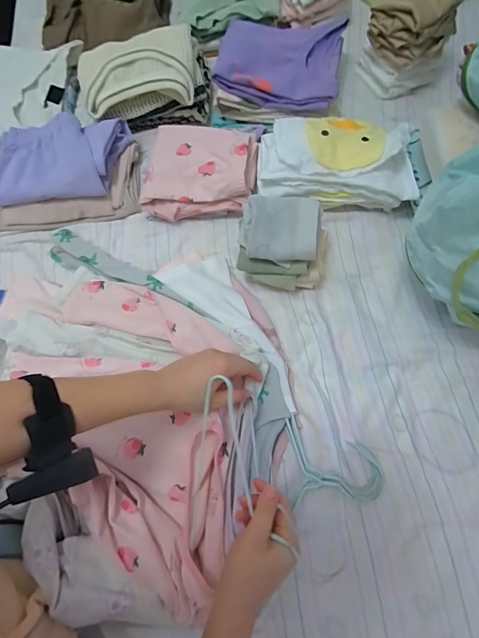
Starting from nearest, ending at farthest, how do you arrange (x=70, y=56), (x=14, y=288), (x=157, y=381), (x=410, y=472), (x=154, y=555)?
(x=157, y=381) → (x=154, y=555) → (x=410, y=472) → (x=14, y=288) → (x=70, y=56)

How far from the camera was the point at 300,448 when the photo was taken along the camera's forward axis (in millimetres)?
466

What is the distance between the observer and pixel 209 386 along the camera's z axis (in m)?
0.366

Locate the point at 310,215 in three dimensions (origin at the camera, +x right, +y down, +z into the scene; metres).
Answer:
(0.095, -0.139, 0.456)

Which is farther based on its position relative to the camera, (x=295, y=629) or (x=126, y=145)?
(x=126, y=145)

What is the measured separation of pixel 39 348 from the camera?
0.496 meters

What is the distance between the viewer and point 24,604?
33.7 centimetres

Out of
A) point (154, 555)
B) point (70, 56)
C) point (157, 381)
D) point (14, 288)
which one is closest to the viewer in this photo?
point (157, 381)

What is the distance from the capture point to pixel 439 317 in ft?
1.665

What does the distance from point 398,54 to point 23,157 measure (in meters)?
0.644

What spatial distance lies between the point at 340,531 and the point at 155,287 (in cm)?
41.4

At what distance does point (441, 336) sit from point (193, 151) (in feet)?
1.602

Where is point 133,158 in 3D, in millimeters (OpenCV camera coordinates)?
(-185, -281, 599)

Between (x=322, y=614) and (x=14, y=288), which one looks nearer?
(x=322, y=614)

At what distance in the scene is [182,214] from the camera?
56.1 centimetres

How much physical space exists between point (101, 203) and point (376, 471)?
57.6cm

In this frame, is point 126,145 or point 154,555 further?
point 126,145

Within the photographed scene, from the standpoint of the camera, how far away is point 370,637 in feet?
1.325

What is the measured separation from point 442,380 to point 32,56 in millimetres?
911

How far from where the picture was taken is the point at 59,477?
307 millimetres

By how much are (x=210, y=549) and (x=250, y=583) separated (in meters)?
0.099

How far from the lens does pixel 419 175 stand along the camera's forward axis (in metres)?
0.515

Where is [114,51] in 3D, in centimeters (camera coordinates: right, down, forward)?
(-21.3, -45.8, 58.5)
